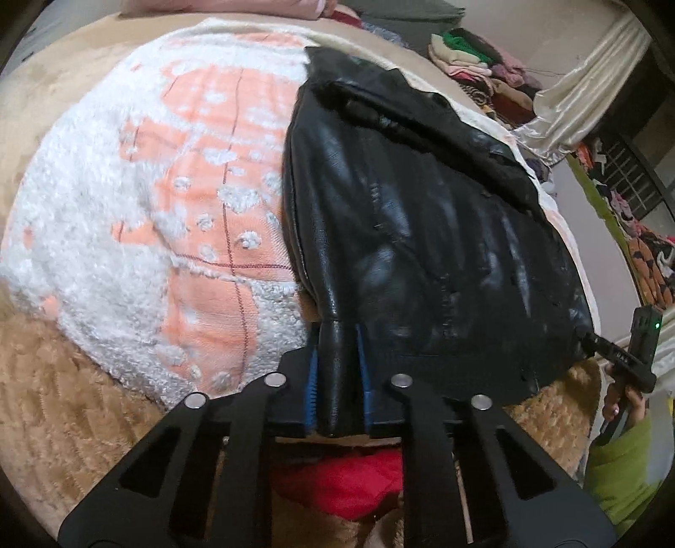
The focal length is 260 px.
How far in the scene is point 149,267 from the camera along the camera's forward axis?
0.106m

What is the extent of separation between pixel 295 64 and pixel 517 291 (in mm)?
410

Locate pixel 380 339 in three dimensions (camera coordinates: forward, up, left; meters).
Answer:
(0.134, -0.038, -0.024)

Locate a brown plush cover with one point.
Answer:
(63,400)

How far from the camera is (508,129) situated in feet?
4.692

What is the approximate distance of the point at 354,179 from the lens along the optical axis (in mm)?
171

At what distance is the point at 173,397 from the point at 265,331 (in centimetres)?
5.9

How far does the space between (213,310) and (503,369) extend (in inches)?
8.26

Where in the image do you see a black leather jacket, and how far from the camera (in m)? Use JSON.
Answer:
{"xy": [422, 236], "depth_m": 0.175}

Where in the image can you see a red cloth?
(350, 484)

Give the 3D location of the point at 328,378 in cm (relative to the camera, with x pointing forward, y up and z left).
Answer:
(9.6, -4.3, 0.3)

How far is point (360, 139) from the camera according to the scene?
0.669ft

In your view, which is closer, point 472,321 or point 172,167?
point 172,167

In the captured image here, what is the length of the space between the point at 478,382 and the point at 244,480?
16.8 cm

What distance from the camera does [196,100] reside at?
0.168 m

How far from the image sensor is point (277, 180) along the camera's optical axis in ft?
0.510

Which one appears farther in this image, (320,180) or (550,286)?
(550,286)

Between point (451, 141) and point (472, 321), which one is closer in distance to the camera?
point (472, 321)

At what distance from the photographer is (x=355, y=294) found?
0.133 m

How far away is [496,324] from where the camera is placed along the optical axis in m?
0.177
